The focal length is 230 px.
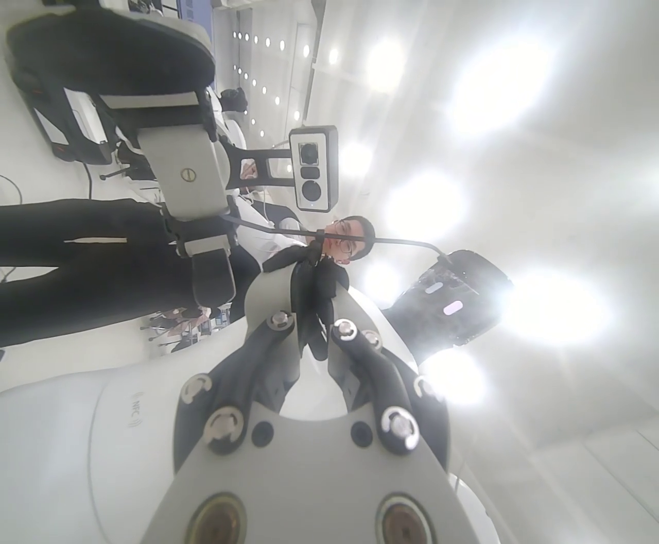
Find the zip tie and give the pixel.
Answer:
(391, 240)

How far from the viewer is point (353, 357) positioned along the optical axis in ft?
0.266

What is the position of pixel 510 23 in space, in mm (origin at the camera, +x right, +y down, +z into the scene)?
(2531, -3224, 2998)

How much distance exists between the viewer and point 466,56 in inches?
132.82

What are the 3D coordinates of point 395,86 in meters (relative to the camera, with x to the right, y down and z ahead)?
(1.381, -3.223, 4.027)

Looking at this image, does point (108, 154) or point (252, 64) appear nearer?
point (108, 154)

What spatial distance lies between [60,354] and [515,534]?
21.736 feet

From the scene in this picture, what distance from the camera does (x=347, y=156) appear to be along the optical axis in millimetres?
4924

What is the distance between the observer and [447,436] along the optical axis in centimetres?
6.3

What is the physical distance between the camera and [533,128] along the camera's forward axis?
3.179m

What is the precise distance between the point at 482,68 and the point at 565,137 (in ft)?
4.879

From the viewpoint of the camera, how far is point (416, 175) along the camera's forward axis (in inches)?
163.69

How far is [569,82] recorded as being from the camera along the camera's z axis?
9.292ft

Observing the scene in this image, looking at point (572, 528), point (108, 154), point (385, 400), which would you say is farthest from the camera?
point (572, 528)

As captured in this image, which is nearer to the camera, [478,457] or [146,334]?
[146,334]

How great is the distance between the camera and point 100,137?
1.902 m

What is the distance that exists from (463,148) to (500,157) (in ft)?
1.756

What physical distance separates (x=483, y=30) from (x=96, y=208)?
4988mm
